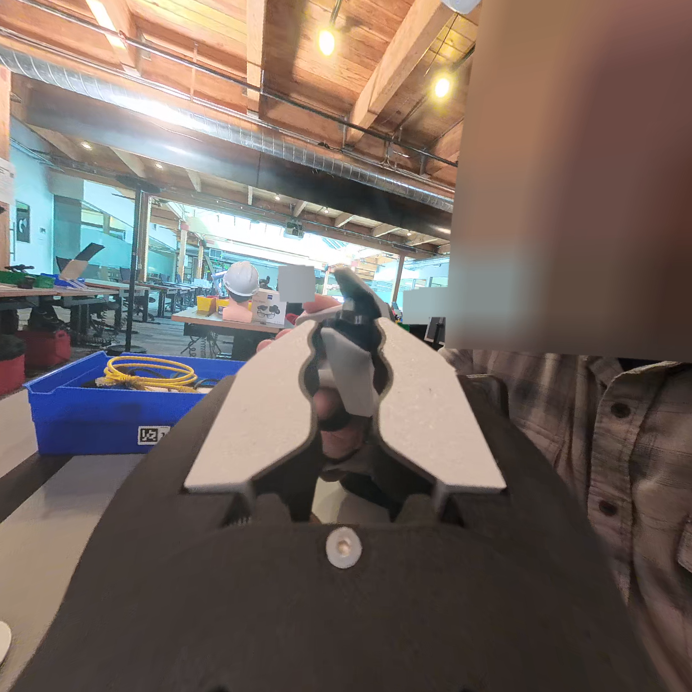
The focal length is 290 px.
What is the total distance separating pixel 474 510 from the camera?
0.06 metres

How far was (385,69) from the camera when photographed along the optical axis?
2.80m

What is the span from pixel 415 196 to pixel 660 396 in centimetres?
460.2

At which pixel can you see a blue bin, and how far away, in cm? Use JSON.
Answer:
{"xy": [86, 412], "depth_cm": 39.1}

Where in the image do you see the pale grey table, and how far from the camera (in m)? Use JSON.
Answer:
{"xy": [33, 524], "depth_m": 0.292}

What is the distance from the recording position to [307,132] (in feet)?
13.02

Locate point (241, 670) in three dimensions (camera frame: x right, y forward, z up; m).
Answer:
(-0.013, 0.037, -0.042)

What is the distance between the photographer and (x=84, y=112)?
3.28m

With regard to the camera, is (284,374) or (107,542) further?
(284,374)

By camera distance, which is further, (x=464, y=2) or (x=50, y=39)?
(x=50, y=39)

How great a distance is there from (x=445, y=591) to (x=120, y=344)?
471.8 centimetres

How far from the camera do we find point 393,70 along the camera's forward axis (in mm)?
2620

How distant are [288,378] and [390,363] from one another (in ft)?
0.11

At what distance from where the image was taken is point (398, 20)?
2.51 metres

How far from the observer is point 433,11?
2055 millimetres

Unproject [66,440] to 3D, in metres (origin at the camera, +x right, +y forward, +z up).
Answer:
(-0.381, 0.395, -0.129)

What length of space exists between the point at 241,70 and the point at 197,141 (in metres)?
0.95

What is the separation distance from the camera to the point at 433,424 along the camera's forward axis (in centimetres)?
7.6

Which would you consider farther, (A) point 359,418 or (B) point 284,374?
(A) point 359,418
